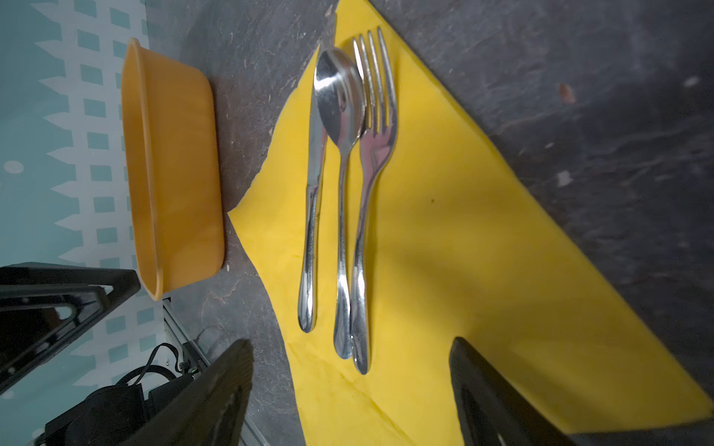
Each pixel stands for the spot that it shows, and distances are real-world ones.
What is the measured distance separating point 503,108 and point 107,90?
724mm

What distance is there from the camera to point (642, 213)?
69 millimetres

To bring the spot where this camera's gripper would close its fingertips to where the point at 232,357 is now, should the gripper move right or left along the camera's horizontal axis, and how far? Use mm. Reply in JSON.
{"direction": "left", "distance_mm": 38}

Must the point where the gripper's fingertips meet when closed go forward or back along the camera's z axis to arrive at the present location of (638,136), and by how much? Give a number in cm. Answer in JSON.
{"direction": "back", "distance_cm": 2.5}

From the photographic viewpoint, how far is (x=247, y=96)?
223mm

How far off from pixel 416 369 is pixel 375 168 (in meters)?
0.094

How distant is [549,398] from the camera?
0.086 meters

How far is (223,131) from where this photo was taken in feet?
0.879

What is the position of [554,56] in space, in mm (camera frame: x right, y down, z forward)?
(65, -47, 80)

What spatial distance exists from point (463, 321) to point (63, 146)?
2.342 ft

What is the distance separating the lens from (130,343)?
0.557 m

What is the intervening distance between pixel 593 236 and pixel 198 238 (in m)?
0.296

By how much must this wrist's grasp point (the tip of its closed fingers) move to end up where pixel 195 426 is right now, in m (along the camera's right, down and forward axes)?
(-0.039, 0.001, -0.030)

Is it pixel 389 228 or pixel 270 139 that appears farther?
pixel 270 139

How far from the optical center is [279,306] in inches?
8.21

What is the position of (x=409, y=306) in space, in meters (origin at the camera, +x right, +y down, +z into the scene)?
(0.028, 0.042, 0.120)

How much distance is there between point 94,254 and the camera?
0.507 m

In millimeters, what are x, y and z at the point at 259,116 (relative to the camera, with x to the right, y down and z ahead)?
(-78, -77, 213)

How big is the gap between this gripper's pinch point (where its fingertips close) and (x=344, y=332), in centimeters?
6.1

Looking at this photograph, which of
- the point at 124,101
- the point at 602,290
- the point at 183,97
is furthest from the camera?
the point at 124,101

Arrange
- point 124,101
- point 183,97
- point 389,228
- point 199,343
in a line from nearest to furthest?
point 389,228 → point 183,97 → point 124,101 → point 199,343

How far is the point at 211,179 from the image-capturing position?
272mm

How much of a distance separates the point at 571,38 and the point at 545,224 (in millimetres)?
54

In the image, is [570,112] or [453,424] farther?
[453,424]

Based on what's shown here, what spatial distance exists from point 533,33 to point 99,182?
71.3 centimetres

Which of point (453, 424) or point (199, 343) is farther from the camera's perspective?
point (199, 343)

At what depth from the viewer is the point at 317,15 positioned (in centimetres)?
15.4
